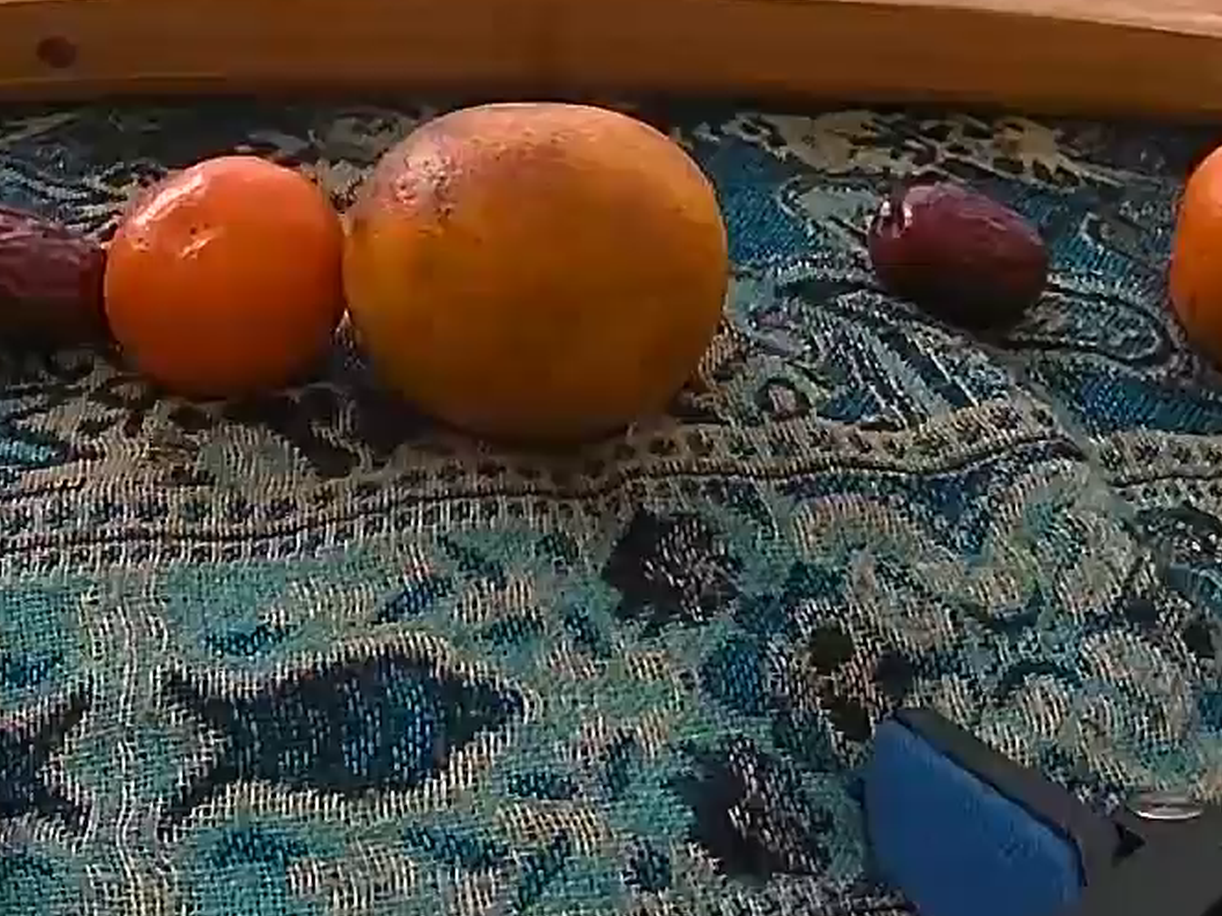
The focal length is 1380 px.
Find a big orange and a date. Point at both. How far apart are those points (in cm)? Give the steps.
Big orange: at (537, 270), depth ≈ 16.7 cm
Date: at (6, 279), depth ≈ 19.4 cm
Gap in the image plane ≈ 7.5 cm
Depth gap = 19.4 - 16.7 = 2.7 cm
Straight-line distance = √(gap in the image plane² + depth gap²) = √(7.5² + 2.7²) = 8.0 cm
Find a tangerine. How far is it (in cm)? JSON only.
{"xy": [223, 279], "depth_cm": 18.6}
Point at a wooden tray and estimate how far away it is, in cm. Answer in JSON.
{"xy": [675, 48], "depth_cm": 25.9}
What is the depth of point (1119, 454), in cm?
18.8
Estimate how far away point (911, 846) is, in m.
0.125
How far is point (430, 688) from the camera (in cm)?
15.6
